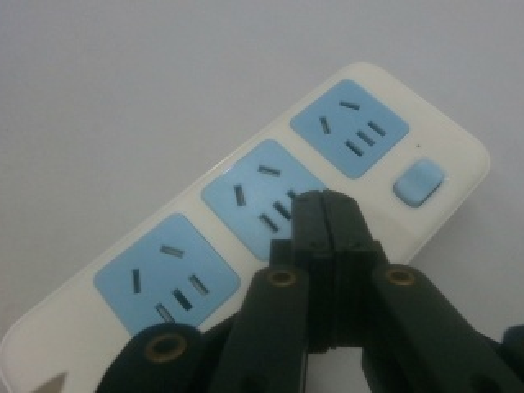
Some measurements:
[request] Depth of the blue switch from the viewer? (Unit: cm) A rough figure will do.
[reply] 12
